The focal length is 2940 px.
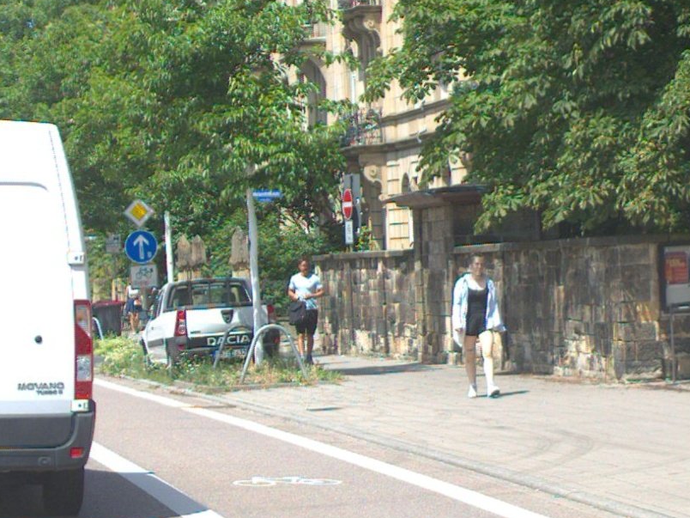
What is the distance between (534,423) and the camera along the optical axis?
26.2 metres

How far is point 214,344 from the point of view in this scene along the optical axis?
43075 millimetres

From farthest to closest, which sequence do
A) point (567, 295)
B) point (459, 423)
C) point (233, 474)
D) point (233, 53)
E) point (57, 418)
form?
point (233, 53)
point (567, 295)
point (459, 423)
point (233, 474)
point (57, 418)

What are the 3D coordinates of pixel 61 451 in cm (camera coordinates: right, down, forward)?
(-168, 114, 1746)

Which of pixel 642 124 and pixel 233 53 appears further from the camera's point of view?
pixel 233 53

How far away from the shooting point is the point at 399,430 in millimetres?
26870

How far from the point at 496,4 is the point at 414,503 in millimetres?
19181

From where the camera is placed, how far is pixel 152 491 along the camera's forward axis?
19777 millimetres

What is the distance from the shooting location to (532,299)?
40.3 metres

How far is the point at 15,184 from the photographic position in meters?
17.5

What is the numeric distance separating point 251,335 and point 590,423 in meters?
19.3

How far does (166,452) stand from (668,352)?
11.8 m

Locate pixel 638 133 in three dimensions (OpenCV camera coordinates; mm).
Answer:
(3353, -1419, 33684)

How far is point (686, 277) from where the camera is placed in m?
34.3

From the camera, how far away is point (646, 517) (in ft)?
58.5

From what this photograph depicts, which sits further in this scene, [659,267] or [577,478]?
[659,267]

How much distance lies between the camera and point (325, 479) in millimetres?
20660

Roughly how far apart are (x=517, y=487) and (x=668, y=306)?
14796 millimetres

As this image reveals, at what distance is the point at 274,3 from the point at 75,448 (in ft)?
80.6

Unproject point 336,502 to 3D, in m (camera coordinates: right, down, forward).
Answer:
(-0.05, 1.55, 18.84)

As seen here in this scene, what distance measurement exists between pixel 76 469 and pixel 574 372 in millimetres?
17105

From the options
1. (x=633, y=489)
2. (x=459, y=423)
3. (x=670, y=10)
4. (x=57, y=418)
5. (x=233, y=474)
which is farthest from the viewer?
(x=670, y=10)

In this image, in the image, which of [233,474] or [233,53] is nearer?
[233,474]
